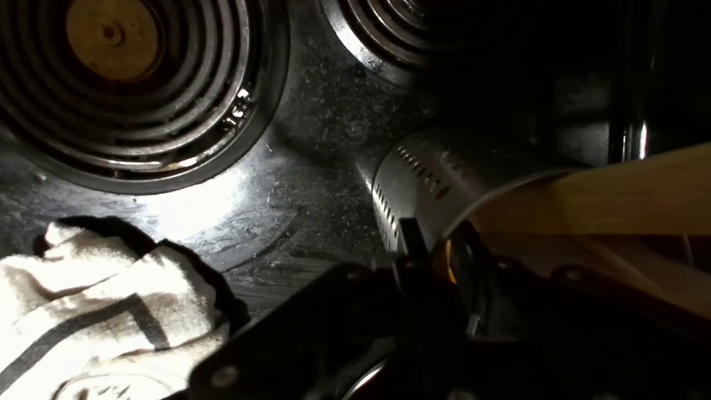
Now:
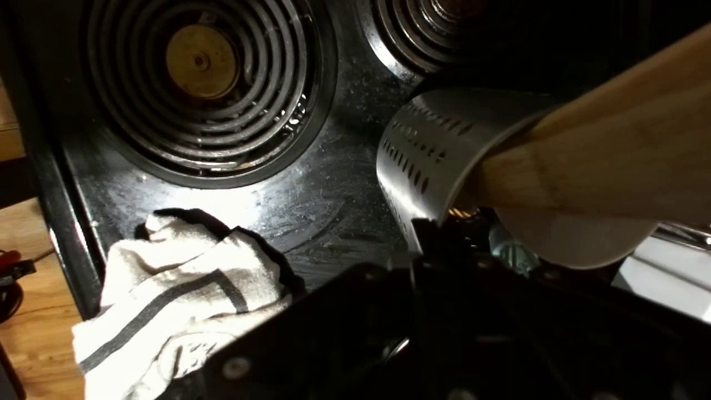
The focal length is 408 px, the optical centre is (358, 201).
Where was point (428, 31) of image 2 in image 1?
[402, 10]
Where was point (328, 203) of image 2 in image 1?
[276, 214]
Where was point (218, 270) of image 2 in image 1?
[134, 294]
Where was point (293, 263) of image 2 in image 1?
[233, 284]
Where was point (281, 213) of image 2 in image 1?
[219, 225]
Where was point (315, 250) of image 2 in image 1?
[261, 269]
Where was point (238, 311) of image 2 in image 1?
[156, 348]
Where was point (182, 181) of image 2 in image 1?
[92, 184]
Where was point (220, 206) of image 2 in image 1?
[143, 215]
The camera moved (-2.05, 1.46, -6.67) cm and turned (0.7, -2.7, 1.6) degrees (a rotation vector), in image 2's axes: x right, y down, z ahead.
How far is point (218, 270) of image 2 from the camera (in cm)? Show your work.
In image 1: (134, 294)
Lens distortion: small
With the camera's turn undone = (134, 294) rotated by (-0.7, 2.7, -1.6) degrees = (160, 303)
Parallax in x = 160 - 218 = -58 px
Pixels from centre = 160 - 358 = -198 px
Depth = (focal length * move right - pixels from centre * move ahead) / parallax = (408 * (-2.05) - (-198) * (-6.67)) / (-58) = (-836.4 - 1320.66) / (-58) = -2157.06 / (-58) = 37.2 cm
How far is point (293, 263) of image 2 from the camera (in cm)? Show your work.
In image 1: (233, 284)
Lens distortion: small
With the camera's turn undone = (233, 284) rotated by (-0.7, 2.7, -1.6) degrees = (256, 291)
Parallax in x = 256 - 293 = -37 px
Pixels from centre = 256 - 358 = -102 px
Depth = (focal length * move right - pixels from centre * move ahead) / parallax = (408 * (-2.05) - (-102) * (-6.67)) / (-37) = (-836.4 - 680.34) / (-37) = -1516.74 / (-37) = 41.0 cm
